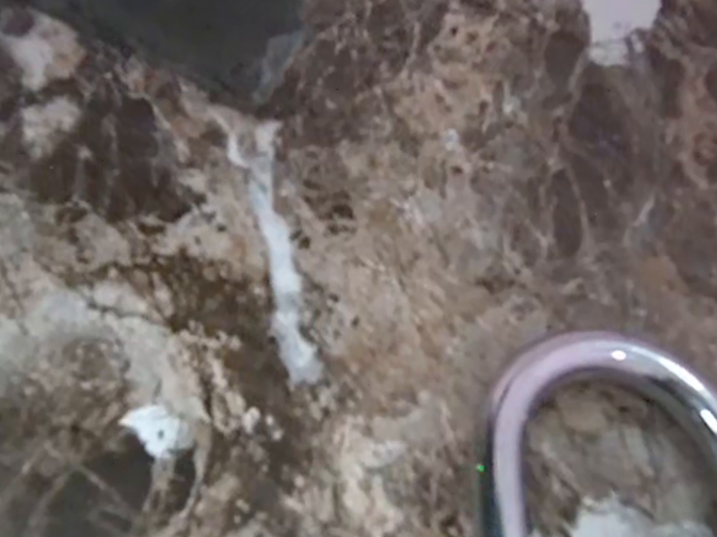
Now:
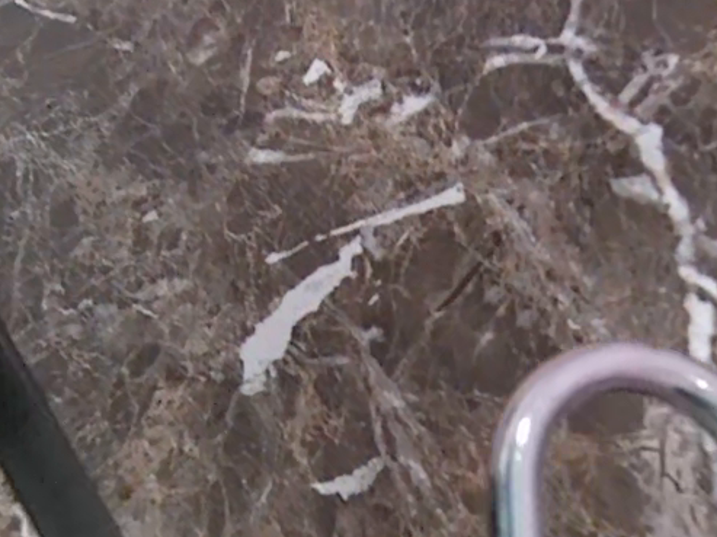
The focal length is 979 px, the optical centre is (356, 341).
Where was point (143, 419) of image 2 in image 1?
[429, 47]
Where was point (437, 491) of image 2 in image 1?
out of view
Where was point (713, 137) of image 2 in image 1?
out of view
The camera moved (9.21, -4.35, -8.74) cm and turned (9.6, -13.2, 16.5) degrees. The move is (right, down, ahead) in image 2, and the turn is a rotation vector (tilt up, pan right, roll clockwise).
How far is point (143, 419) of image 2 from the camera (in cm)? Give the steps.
Match in image 1: (429, 47)
Lens distortion: small, but non-square pixels can throw off triangulation
Depth by eye ≈ 24.6 cm
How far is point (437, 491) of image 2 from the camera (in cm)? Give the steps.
Match in image 1: out of view, so can't triangulate
Depth by eye ≈ 21.0 cm
